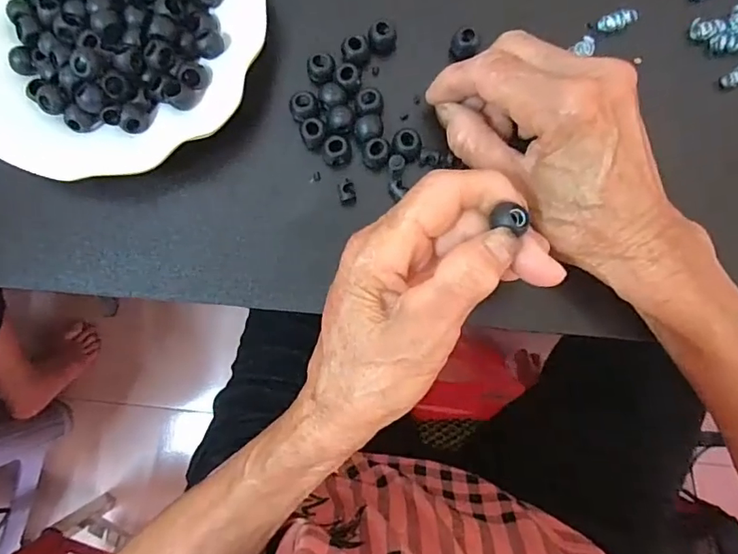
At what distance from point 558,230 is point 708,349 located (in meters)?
0.078

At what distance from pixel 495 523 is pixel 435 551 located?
0.244 feet

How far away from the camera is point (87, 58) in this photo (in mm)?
247

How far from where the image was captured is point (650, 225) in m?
0.227

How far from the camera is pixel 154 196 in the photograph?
0.273 meters

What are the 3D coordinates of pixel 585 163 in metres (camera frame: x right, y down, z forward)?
(0.088, -0.047, 0.218)

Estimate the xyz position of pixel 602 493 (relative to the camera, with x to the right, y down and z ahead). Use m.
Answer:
(0.274, 0.256, 0.651)

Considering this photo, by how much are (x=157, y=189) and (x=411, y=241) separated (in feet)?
0.495

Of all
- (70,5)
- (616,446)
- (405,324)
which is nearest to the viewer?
(405,324)

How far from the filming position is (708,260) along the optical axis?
9.50 inches

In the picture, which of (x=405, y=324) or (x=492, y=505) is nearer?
(x=405, y=324)

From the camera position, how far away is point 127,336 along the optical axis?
1068 mm

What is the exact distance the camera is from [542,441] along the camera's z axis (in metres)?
0.678

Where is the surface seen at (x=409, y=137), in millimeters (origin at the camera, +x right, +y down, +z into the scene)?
(20, -74, 269)

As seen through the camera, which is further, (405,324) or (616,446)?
(616,446)

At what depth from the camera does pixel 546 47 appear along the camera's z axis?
0.763 feet

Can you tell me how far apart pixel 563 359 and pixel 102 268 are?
0.579 meters

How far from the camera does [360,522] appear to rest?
0.312 m

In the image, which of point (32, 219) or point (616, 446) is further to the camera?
point (616, 446)

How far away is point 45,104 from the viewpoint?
0.839 feet

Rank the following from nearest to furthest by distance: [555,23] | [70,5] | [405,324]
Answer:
[405,324]
[70,5]
[555,23]

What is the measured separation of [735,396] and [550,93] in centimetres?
15.1

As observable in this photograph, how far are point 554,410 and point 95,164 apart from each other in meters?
0.609
